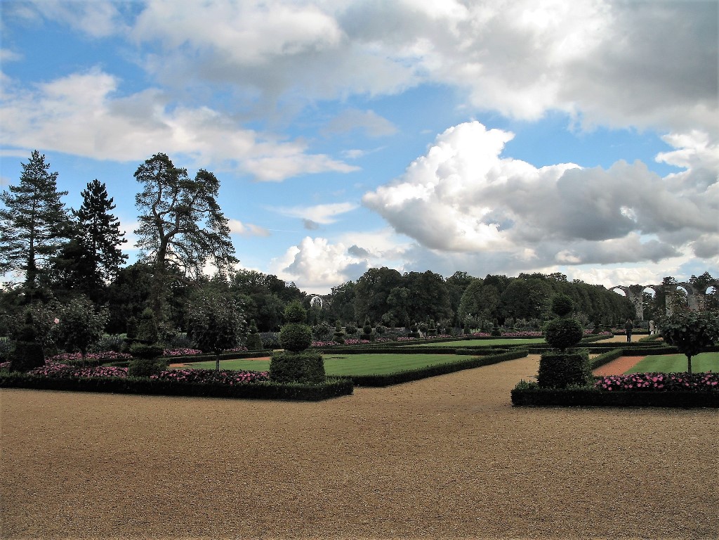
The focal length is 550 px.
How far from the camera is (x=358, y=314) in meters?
77.9

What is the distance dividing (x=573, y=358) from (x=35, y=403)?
40.0 feet

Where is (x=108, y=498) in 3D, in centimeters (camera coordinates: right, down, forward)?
(-264, 240, 581)

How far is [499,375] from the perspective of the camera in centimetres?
1770

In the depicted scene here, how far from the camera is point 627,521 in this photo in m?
4.86

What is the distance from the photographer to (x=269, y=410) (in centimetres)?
1120

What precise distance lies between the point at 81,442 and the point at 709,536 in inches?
325

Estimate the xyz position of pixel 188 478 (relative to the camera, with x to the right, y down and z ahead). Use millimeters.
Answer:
(-1991, 2425, 6445)

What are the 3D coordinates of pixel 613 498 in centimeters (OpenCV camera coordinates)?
(247, 223, 539)

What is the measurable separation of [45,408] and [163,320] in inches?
839

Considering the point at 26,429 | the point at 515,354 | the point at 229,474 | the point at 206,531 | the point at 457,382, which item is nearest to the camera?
the point at 206,531

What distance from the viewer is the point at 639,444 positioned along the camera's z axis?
7.52 metres

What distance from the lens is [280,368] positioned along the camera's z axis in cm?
1340

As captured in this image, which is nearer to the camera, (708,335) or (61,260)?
(708,335)

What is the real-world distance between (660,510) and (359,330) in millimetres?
43635

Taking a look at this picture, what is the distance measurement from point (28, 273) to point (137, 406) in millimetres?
27786

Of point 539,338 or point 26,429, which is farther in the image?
point 539,338

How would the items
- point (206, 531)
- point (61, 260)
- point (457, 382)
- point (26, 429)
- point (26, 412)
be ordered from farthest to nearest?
point (61, 260) → point (457, 382) → point (26, 412) → point (26, 429) → point (206, 531)

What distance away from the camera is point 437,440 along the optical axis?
805cm

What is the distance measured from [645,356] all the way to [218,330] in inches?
751

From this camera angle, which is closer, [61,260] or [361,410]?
[361,410]

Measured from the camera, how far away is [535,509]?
17.0 ft

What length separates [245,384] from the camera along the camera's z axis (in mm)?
13250
